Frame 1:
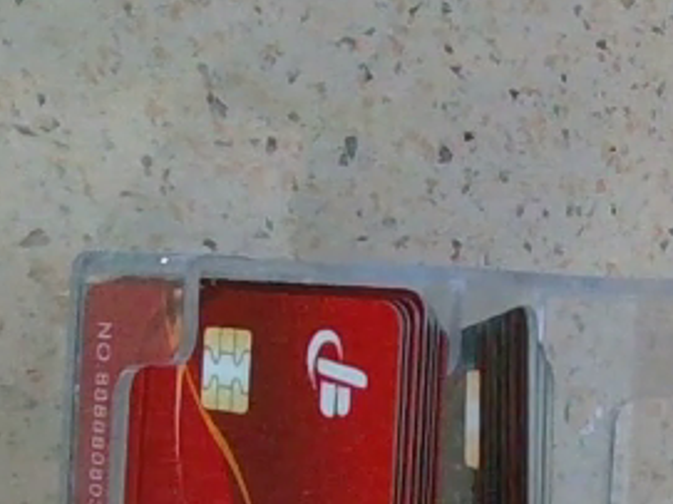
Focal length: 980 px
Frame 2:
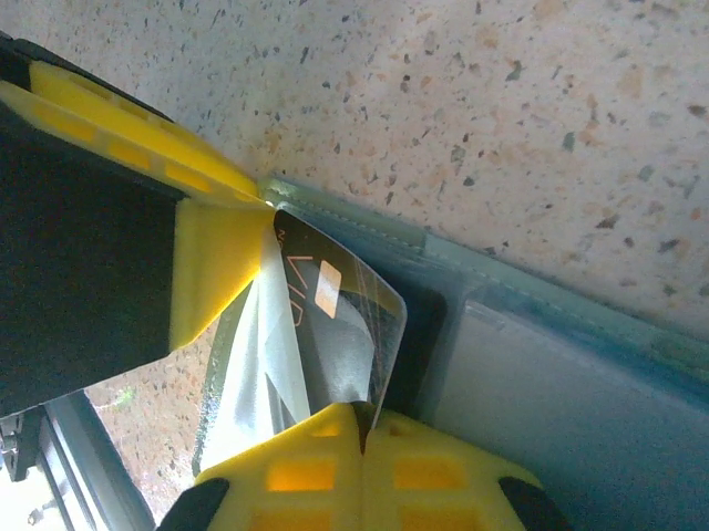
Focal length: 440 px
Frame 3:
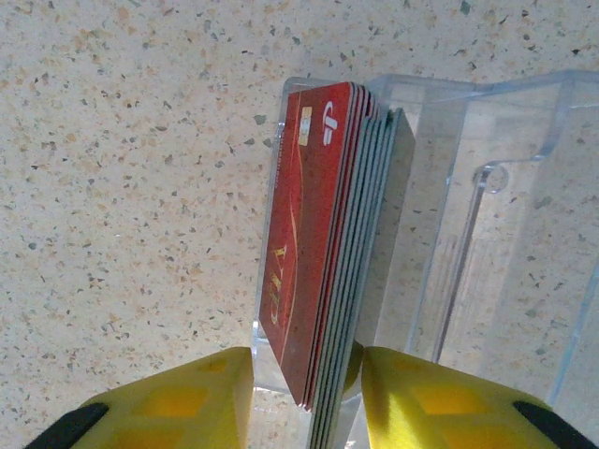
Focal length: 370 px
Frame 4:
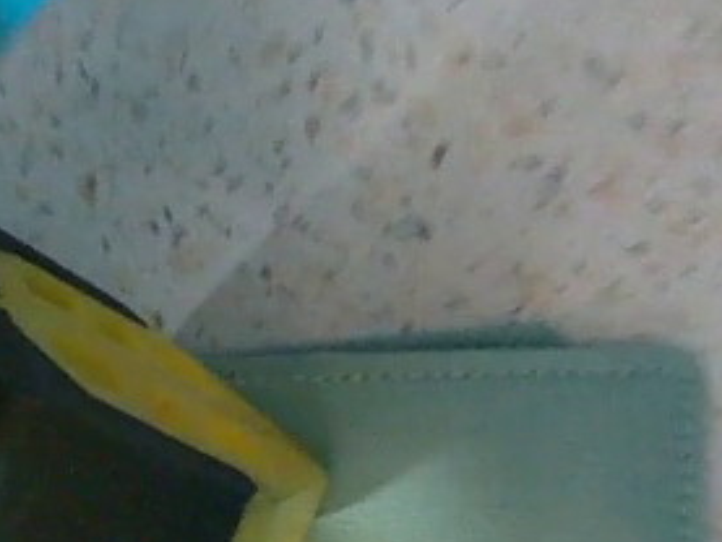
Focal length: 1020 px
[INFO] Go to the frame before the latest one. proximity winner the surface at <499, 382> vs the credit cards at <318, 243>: the credit cards at <318, 243>
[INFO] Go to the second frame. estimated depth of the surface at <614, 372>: 7cm
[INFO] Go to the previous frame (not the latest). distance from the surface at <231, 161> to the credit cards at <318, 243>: 7cm
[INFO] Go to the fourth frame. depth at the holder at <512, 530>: 16cm
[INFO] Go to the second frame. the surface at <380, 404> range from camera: 9cm
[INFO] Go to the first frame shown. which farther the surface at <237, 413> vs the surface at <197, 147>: the surface at <197, 147>
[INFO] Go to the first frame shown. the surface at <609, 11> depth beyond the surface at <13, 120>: 6cm
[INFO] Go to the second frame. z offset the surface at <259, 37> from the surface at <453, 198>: 4cm
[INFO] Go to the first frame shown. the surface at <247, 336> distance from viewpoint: 12cm
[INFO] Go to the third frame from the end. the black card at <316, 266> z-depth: 10cm
